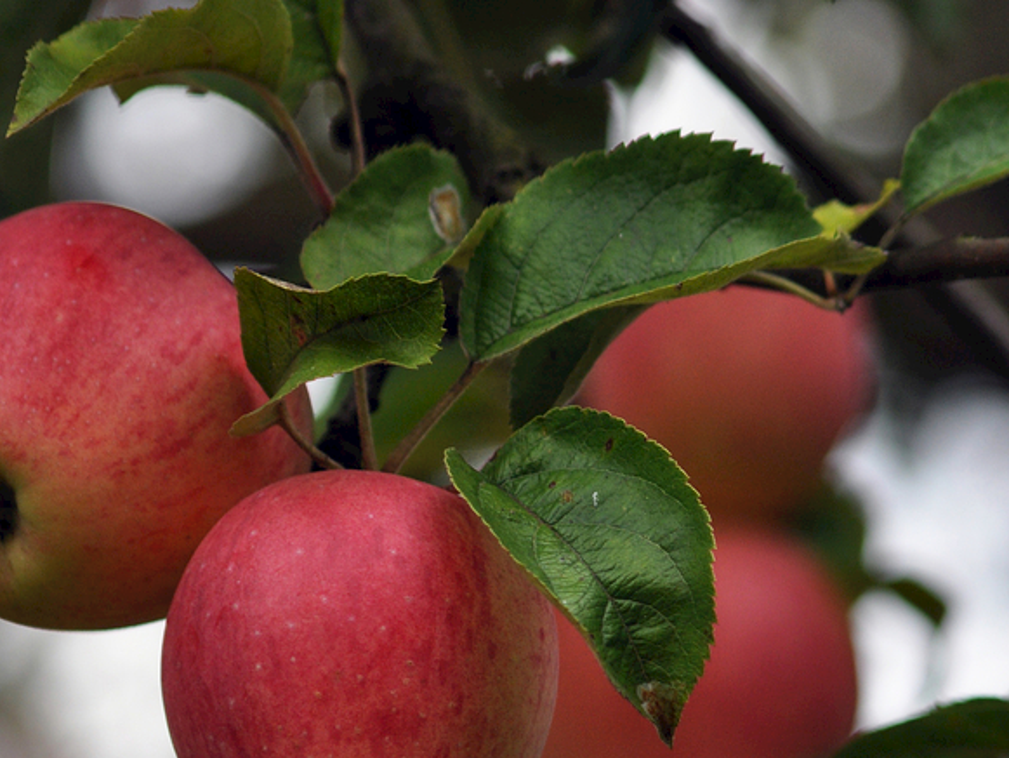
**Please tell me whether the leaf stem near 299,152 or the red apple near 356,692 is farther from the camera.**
the leaf stem

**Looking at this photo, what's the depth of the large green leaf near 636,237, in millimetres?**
308 mm, roughly.

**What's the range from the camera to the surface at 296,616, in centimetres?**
That's 29.5 cm.

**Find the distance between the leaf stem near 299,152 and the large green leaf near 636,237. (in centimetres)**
Around 7.3 cm.

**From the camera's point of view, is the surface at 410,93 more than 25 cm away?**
Yes.

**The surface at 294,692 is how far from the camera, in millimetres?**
I'd say 294 mm.

